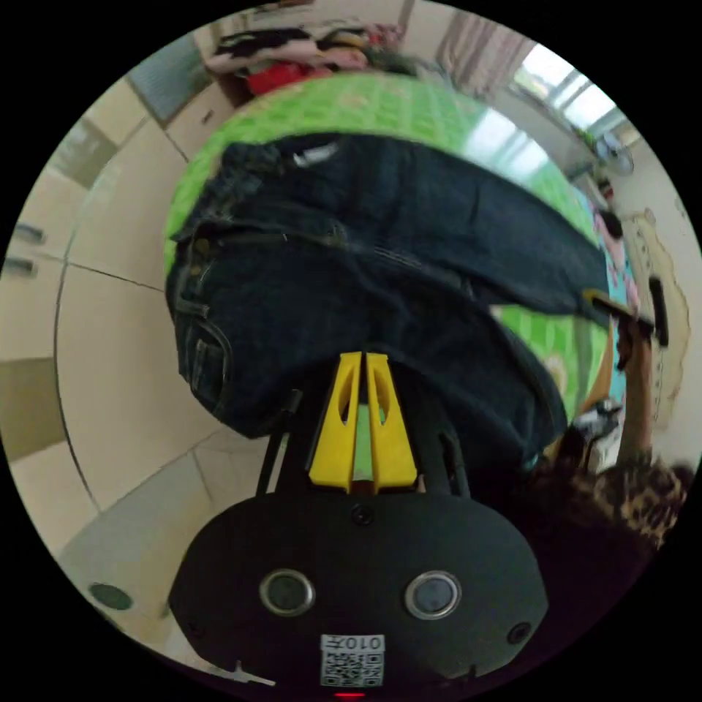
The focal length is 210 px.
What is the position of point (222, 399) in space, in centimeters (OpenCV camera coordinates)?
(-16.2, 5.0, 22.1)

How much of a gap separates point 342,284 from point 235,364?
5.98 inches

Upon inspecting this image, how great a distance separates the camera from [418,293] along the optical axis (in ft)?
0.722

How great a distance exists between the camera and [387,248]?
0.216 metres

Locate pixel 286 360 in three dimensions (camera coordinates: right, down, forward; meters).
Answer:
(-0.074, 0.002, 0.220)

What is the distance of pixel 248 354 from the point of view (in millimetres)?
215

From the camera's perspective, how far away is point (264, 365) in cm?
21.8

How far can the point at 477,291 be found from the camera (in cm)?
23.7

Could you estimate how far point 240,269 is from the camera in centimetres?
19.9

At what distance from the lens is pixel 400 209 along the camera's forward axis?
218mm

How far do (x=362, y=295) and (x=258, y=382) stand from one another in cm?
15.3

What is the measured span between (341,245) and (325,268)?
33mm

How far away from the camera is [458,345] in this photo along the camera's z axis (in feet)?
0.736

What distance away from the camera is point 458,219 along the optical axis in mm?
228

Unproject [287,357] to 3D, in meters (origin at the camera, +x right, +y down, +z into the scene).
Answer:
(-0.073, -0.001, 0.219)

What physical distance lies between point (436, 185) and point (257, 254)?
10.54 inches

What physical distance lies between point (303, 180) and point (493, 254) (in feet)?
0.928

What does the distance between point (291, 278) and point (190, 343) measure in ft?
0.500
